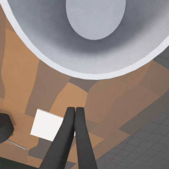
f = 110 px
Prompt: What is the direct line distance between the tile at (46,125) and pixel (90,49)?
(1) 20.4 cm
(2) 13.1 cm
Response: 1

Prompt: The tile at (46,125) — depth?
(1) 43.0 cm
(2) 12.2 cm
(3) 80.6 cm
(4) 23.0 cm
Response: 4

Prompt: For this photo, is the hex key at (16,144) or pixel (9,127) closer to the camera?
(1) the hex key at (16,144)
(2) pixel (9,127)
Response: 2

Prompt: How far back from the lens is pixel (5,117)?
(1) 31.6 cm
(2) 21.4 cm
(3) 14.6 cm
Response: 2

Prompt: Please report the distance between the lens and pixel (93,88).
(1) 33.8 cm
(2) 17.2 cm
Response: 2

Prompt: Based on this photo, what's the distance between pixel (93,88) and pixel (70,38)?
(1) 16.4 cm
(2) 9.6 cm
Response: 2

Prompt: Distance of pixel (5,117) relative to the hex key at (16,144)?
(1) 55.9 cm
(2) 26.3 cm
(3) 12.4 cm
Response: 3

